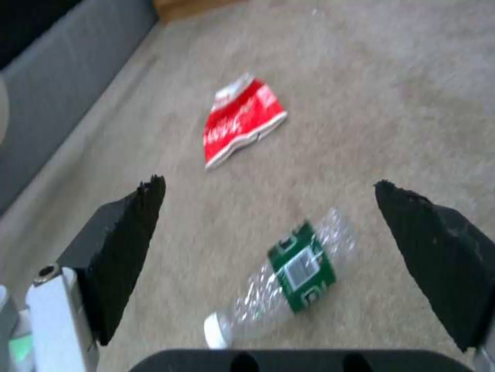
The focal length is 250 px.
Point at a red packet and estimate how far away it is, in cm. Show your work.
Pixel: (248, 111)
Opposite edges: (203, 138), (272, 93)
Apparent size = √((272 - 203)² + (138 - 93)²) = 82 px
Physical size ≈ 15.1 cm
Distance = focal length · physical size / apparent size = 250 · 15.1 / 82 = 46.0 cm
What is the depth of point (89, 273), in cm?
7.1
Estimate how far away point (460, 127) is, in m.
0.343
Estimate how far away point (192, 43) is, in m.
0.835
